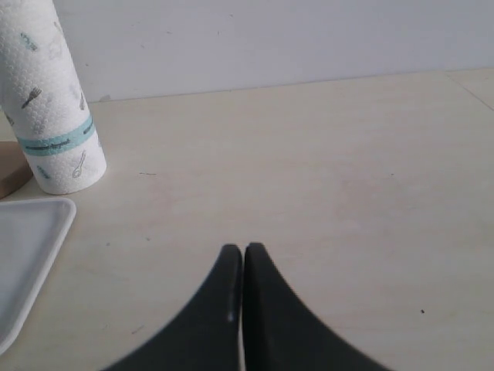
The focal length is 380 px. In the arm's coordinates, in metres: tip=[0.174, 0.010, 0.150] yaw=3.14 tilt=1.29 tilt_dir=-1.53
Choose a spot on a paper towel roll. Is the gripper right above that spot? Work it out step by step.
Paper towel roll: pixel (50, 101)
Spot straight below the gripper: below the picture
Error right in the picture ≈ -0.206 m
Error up in the picture ≈ 0.281 m
Picture right, in the arm's axes = (cos(yaw), sin(yaw)) = (cos(3.14), sin(3.14)) = (-1.000, 0.002)
Picture up, in the arm's axes = (-sin(yaw), cos(yaw)) = (-0.002, -1.000)
Move = error right × picture right + error up × picture up = -0.206 × (-1.000, 0.002) + 0.281 × (-0.002, -1.000) = (0.205, -0.281) m
New position = tip + move = (0.174, 0.010) + (0.205, -0.281) = (0.379, -0.271) m
Length of the move = √(0.205² + (-0.281)²) = 0.348 m
Lined up (within 0.02 m)? 0.348 ≥ 0.02, so no
